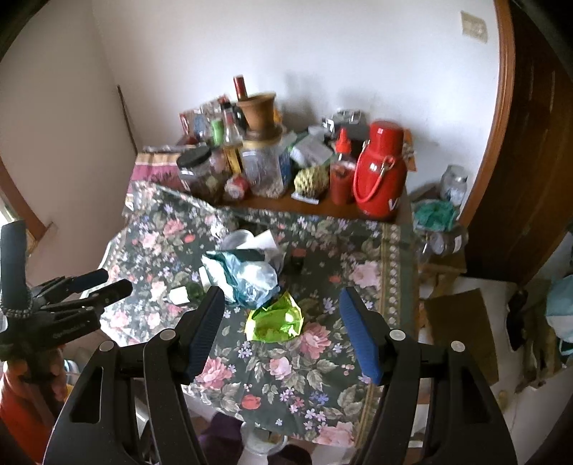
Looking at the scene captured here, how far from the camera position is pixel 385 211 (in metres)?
0.393

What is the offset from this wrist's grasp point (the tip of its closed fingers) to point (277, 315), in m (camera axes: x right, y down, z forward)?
(-0.005, 0.082, 0.189)

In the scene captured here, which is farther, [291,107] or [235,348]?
[291,107]

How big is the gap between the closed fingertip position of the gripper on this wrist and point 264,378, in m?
0.217

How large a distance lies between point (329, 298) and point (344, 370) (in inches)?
4.68

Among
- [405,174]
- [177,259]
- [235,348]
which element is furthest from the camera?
[177,259]

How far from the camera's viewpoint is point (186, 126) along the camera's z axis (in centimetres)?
75.4

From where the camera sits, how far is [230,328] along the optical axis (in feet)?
1.081

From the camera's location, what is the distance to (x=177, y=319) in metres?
0.350

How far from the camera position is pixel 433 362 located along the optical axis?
59 mm

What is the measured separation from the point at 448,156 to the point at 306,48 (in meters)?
0.575

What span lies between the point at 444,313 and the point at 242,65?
100.1 centimetres

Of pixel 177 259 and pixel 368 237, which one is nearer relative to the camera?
pixel 368 237

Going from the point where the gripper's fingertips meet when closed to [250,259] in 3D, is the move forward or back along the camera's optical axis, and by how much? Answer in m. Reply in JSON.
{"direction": "forward", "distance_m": 0.172}

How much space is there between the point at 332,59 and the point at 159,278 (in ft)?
2.393

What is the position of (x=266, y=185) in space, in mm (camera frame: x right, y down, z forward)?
(-33, -125, 527)

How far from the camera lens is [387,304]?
310 mm

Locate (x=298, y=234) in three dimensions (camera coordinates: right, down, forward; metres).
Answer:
(0.036, -0.005, 0.441)

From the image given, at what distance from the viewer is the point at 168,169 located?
0.601 m

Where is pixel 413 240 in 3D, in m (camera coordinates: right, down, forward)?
(0.262, 0.007, 0.380)

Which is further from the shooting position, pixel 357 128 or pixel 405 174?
pixel 357 128

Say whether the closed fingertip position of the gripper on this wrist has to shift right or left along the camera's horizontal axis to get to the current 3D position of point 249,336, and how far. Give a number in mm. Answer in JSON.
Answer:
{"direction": "left", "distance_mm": 48}

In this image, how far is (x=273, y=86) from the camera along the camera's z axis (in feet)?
1.936

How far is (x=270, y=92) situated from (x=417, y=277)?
0.665 metres

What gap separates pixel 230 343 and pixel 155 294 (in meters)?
0.206

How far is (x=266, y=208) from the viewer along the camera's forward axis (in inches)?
20.31

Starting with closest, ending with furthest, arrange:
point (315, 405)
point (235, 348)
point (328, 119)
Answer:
point (315, 405) < point (235, 348) < point (328, 119)
